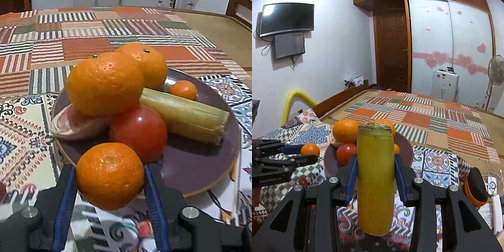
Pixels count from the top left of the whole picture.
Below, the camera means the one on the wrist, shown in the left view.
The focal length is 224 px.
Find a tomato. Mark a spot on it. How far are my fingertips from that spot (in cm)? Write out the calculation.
Where the fingertips would meet: pixel (111, 171), depth ~ 13.1 cm
Tomato: pixel (139, 132), depth ~ 17.1 cm
Ahead = object depth - fingertip depth = 17.1 - 13.1 = 4.0 cm
Right of the fingertips ~ 2.1 cm
Down from the fingertips ~ -2.0 cm
Straight-line distance = sqrt(ahead**2 + right**2 + down**2) = sqrt(4.0**2 + 2.1**2 + (-2.0)**2) = 4.9 cm
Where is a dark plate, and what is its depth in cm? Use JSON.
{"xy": [199, 170], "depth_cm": 18.4}
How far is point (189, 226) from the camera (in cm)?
7.0
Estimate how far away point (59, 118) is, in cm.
19.5
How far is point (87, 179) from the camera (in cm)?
10.6
